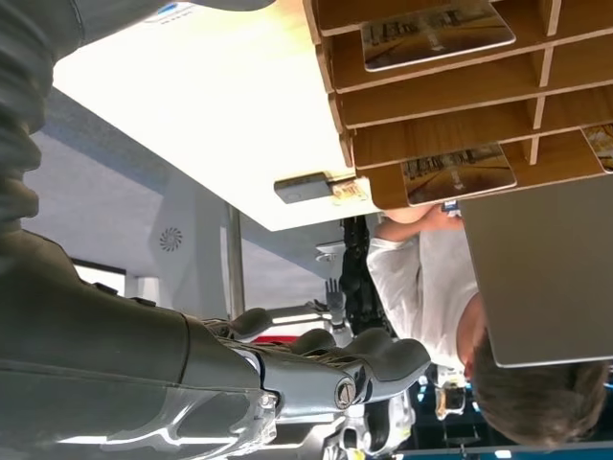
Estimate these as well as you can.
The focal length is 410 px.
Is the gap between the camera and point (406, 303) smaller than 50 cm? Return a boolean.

False

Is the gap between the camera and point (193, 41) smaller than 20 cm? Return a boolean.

False

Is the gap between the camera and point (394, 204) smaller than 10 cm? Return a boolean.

False

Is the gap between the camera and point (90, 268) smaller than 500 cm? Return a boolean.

True

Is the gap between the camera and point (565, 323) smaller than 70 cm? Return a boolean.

True

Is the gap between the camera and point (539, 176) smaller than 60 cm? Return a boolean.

True

